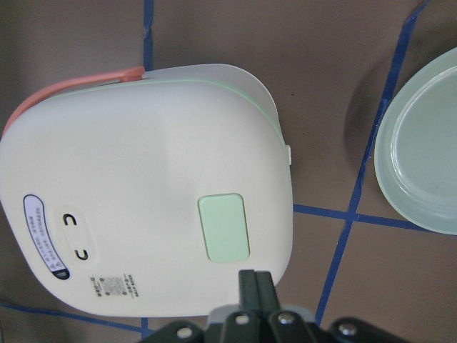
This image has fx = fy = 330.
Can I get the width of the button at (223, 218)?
Something like 2.5 centimeters.
